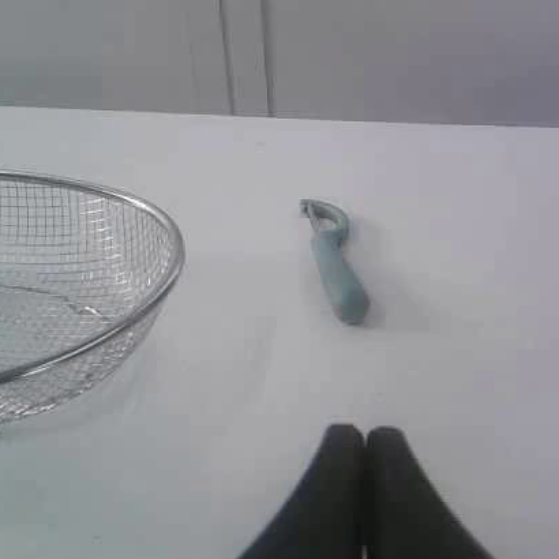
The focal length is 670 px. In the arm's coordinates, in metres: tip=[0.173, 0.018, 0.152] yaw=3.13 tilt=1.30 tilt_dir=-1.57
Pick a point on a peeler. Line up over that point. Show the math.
Peeler: pixel (336, 266)
Where the gripper would land: below the image
Offset right in the image: about -0.020 m
Offset up in the image: about 0.300 m
Image right, in the arm's axes = (cos(yaw), sin(yaw)) = (cos(3.13), sin(3.13)) = (-1.000, 0.012)
Image up, in the arm's axes = (-sin(yaw), cos(yaw)) = (-0.012, -1.000)
Move = offset right * image right + offset up * image up = -0.020 * (-1.000, 0.012) + 0.300 * (-0.012, -1.000) = (0.016, -0.300) m
Goal = tip + move = (0.173, 0.018) + (0.016, -0.300) = (0.189, -0.282) m
Distance to move = sqrt(0.016^2 + (-0.300)^2) = 0.300 m
Lined up to begin with (within 0.02 m)? 0.300 >= 0.02, so no
